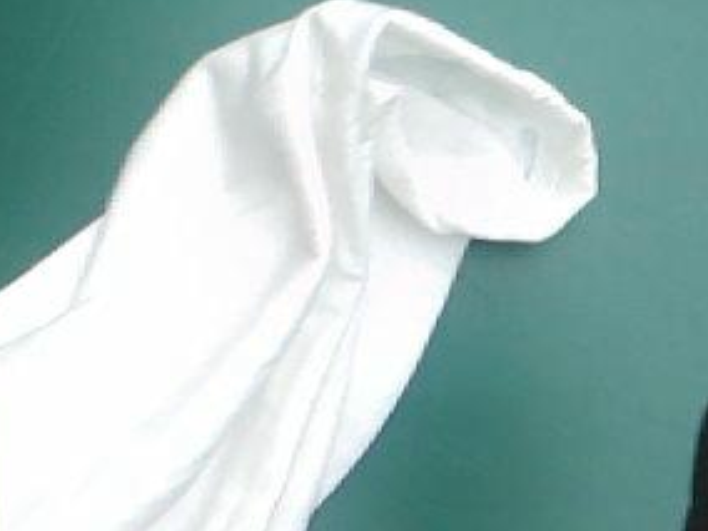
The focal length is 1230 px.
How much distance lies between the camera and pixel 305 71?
292mm

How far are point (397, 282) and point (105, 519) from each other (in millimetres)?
91

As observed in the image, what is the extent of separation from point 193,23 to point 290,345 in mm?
88

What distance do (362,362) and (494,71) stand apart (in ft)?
0.26

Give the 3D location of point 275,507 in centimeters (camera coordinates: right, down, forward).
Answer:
(-2.0, 6.0, 31.2)

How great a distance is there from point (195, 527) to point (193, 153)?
0.307ft

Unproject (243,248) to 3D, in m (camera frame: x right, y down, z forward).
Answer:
(-0.027, -0.004, 0.303)

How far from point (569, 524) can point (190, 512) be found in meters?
0.09

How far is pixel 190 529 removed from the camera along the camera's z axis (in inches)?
12.34

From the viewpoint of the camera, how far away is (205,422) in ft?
1.01

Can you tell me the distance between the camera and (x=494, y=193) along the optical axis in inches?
12.09

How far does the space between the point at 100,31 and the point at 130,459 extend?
0.361 feet

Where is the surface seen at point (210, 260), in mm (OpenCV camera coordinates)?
(-35, -1, 303)

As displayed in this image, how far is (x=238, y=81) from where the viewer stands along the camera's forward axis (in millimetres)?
295

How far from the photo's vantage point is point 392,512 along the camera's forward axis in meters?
0.32

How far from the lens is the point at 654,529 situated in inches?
12.31

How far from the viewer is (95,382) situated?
0.30 m

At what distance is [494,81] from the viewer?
0.30 m
